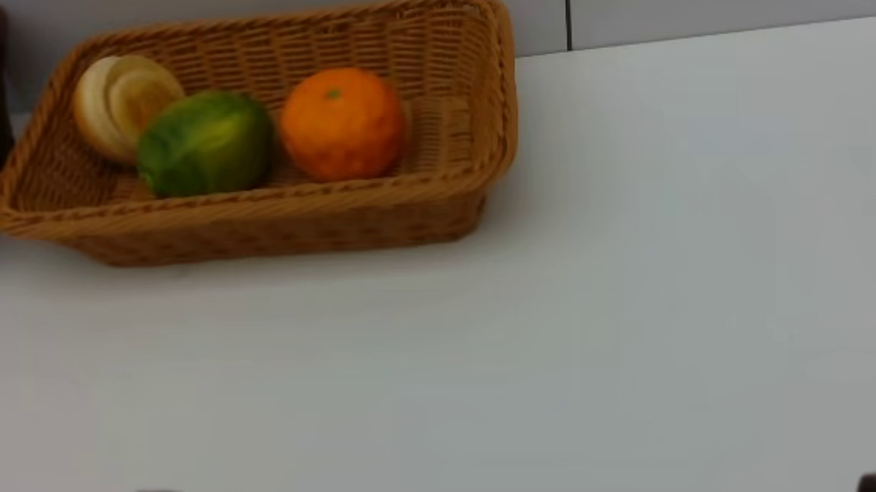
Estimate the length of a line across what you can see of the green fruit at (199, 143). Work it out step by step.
Real size ≈ 7.6 cm
Opposite edges: (136, 151), (272, 135)
Size in pixels = √((272 - 136)² + (151 - 135)²) = 137 px
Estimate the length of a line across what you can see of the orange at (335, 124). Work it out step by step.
Real size ≈ 7.5 cm
Opposite edges: (280, 124), (408, 124)
Size in pixels = 408 - 280 = 128 px
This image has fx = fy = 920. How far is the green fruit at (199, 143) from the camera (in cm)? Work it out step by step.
Distance = focal length · real size / size in pixels = 920 · 7.6 / 137 = 51.0 cm
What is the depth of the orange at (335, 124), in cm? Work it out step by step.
Distance = focal length · real size / size in pixels = 920 · 7.5 / 128 = 53.9 cm
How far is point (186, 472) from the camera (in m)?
0.450
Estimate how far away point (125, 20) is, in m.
0.623
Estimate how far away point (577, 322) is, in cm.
48.8
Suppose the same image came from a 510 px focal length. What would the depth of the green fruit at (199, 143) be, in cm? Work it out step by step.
Distance = focal length · real size / size in pixels = 510 · 7.6 / 137 = 28.3 cm
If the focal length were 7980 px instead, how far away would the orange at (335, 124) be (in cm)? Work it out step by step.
Distance = focal length · real size / size in pixels = 7980 · 7.5 / 128 = 467.6 cm
